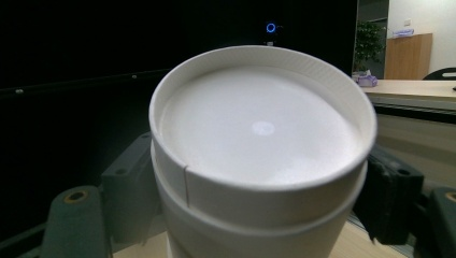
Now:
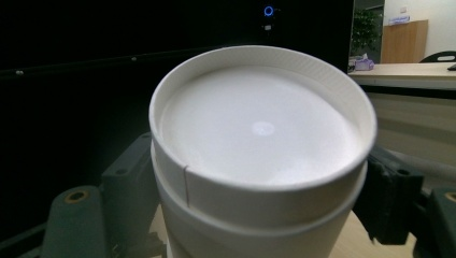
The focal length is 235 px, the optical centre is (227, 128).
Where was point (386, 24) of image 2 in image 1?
[390, 36]
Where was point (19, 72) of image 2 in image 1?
[19, 91]
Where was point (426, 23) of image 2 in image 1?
[430, 36]
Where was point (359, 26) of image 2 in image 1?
[363, 38]
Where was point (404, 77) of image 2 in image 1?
[408, 97]
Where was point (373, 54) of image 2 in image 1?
[377, 66]
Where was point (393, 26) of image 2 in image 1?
[396, 39]
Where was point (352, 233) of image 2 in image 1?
out of view
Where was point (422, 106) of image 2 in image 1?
[426, 126]
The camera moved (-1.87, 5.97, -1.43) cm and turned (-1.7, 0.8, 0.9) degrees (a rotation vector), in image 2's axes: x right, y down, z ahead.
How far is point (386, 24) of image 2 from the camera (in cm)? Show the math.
Match in image 1: (390, 36)
Lens distortion: small
With the camera's turn undone = (390, 36) rotated by (1.7, -0.8, -0.9) degrees = (386, 26)
Parallax in y = 26 − 24 = 2 px, too small to triangulate
Depth ≈ 381.6 cm
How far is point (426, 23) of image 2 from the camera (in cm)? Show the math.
Match in image 1: (430, 36)
Lens distortion: small
With the camera's turn undone = (430, 36) rotated by (1.7, -0.8, -0.9) degrees = (425, 26)
Parallax in y = 26 − 23 = 3 px, too small to triangulate
Depth ≈ 338.0 cm
